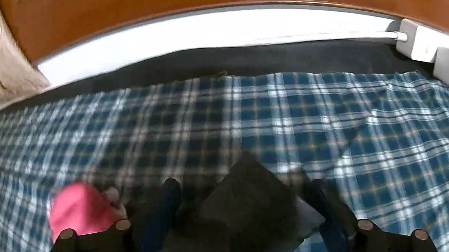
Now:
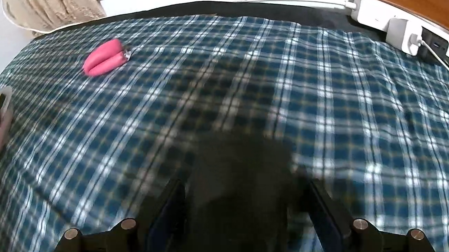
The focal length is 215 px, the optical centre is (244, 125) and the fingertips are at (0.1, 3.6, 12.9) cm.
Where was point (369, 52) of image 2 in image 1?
[437, 106]
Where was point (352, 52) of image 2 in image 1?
[425, 111]
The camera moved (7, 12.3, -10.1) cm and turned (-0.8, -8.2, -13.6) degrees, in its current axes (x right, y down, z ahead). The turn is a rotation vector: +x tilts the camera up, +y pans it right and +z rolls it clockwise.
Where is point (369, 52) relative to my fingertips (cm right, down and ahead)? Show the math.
Same point in image 1: (437, 106)
Lens distortion: too large to triangulate
Depth by eye ≈ 23.1 cm
Right of the camera ≈ 16.2 cm
Down from the camera ≈ -9.4 cm
Offset = (right, down, depth) − fingertips = (16.2, -9.4, 23.1) − (0.1, 3.6, 12.9) = (16.1, -13.0, 10.2) cm
Between the fingers? no
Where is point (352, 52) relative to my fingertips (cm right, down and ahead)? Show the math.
Same point in image 1: (425, 111)
Lens distortion: too large to triangulate
Depth by eye ≈ 23.3 cm
Right of the camera ≈ 13.6 cm
Down from the camera ≈ -9.1 cm
Offset = (right, down, depth) − fingertips = (13.6, -9.1, 23.3) − (0.1, 3.6, 12.9) = (13.5, -12.7, 10.4) cm
Between the fingers? no
